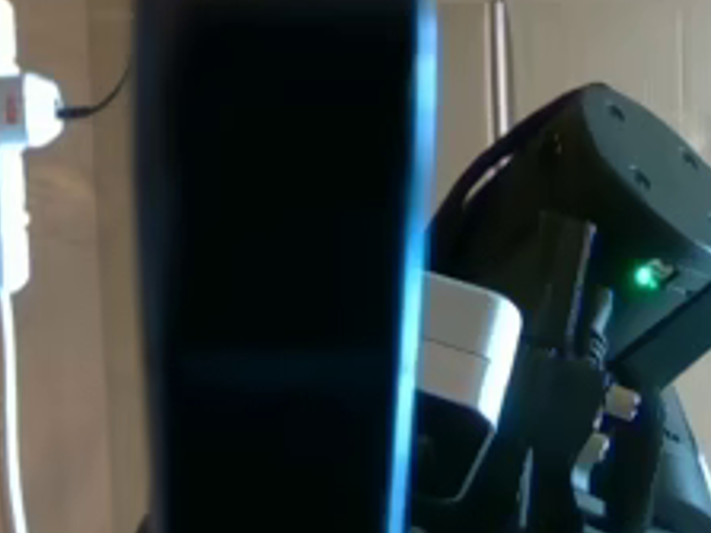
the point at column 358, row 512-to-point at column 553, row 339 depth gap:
14 centimeters
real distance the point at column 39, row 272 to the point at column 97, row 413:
24 centimeters
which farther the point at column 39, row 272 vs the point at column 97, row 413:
the point at column 97, row 413
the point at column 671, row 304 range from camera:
27 centimeters
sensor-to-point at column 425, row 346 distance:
18 centimeters
